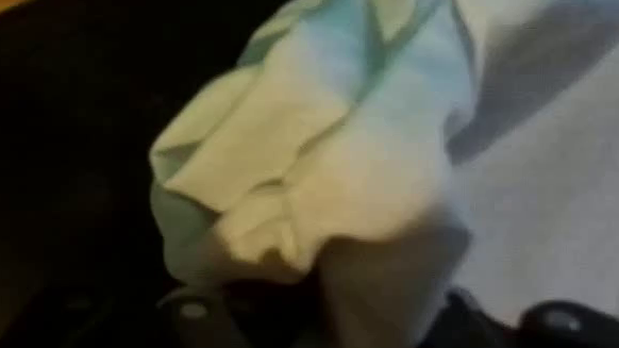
How far is the pillow case at pixel [382, 189] from the surface at [403, 168]? A rough figure will do. Tell me briefly.
I'd say 5 millimetres.
Estimate how far the surface at [252, 241] lies from the surface at [173, 110] in the physical scene. A rough figure will do. Tell me briefly.
Close to 80 millimetres.
Guess how far the pillow case at pixel [382, 189] is from the lens. A rough figure will do. Answer in a sentence.
The camera is 134 millimetres from the pillow case at pixel [382, 189].
How far back from the lens is the surface at [90, 108]? A rough figure will do. Tell me briefly.
Close to 207 millimetres.
how far is it the surface at [202, 42] to the surface at [90, 108]
A rough figure will do. Tell me briefly.
The distance is about 36 millimetres.
Quick one: the surface at [173, 110] or the surface at [434, 343], which is farther out from the camera? Tell me briefly.
The surface at [173, 110] is deeper.
Tell me the distance between the camera and the surface at [383, 131]. A rough figure will do. Tell me briefly.
Approximately 138 millimetres.
is the surface at [202, 42] behind the surface at [403, 168] depth-wise
Yep
